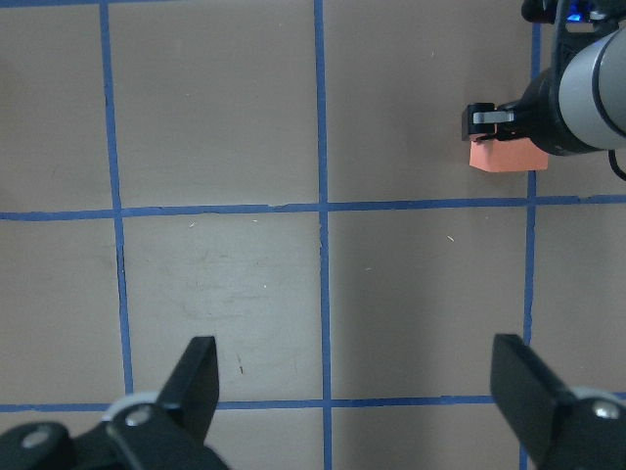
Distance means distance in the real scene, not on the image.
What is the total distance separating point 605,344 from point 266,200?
43.5 cm

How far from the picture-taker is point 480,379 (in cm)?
54.7

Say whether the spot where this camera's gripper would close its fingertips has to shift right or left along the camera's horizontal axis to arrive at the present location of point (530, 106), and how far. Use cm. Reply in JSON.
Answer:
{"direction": "right", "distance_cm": 14.8}

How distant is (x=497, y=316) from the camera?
53.9cm

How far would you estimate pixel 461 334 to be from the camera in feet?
1.78

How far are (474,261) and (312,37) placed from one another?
1.028 ft

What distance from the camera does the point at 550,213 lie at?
0.53 m

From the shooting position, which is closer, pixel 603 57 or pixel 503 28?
pixel 603 57

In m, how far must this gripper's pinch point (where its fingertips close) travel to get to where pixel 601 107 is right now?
0.22

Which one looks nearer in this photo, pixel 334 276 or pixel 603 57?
pixel 603 57

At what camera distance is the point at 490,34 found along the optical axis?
50.5cm

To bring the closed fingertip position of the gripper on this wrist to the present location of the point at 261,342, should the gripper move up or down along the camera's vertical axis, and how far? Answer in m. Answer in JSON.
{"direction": "down", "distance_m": 0.091}

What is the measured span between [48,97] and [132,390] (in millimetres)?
354

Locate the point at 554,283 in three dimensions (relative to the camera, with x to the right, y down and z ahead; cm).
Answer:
(27.2, 5.8, 53.4)

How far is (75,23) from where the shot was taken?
0.51m

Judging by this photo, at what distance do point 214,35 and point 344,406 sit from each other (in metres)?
0.46

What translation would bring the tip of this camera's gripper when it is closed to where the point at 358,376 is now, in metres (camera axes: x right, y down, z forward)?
(0.033, 0.132, 0.389)

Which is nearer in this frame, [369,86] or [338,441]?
[369,86]

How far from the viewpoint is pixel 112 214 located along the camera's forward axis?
0.53 metres

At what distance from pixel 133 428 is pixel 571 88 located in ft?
1.01

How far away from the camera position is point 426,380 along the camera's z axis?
21.56 inches

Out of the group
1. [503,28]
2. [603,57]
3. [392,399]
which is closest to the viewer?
[603,57]

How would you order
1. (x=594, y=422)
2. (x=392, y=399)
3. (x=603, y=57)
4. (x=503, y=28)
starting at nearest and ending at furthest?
(x=594, y=422) → (x=603, y=57) → (x=503, y=28) → (x=392, y=399)

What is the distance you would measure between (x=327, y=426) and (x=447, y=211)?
0.29m

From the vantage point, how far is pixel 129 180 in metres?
0.53

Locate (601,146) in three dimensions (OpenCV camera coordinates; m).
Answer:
(0.181, -0.056, 0.296)

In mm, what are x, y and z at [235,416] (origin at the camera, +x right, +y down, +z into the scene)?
(-104, 222, 554)
